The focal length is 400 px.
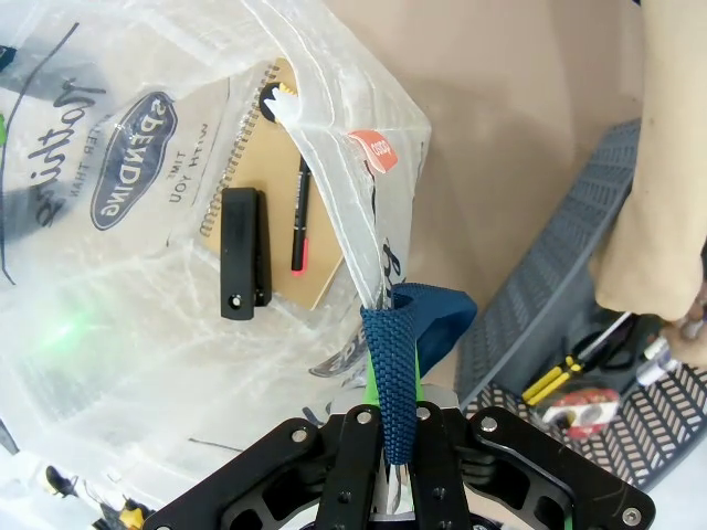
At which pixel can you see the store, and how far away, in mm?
(531,293), 282 mm

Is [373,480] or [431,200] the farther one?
[431,200]

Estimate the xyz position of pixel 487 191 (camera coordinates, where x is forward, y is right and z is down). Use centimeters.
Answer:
(34.8, 12.1, -7.4)

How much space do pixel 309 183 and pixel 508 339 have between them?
0.715ft

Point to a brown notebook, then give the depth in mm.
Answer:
[275, 188], 378 mm

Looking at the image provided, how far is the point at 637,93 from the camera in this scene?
0.937ft

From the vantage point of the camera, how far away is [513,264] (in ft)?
1.195

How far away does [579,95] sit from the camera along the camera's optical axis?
30.1 centimetres

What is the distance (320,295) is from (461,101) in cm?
22.8

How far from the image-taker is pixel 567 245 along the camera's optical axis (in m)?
0.264

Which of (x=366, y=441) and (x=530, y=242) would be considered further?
(x=530, y=242)

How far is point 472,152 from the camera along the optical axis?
1.118 ft

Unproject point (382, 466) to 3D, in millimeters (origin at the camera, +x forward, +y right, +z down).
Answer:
(97, 7, 51)

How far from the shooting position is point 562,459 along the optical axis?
84 millimetres

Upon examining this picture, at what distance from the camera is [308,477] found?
9.8 centimetres

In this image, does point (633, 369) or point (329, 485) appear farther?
point (633, 369)

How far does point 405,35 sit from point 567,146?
17.8cm

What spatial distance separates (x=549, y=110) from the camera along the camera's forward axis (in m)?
0.313

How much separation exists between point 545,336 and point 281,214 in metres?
0.288
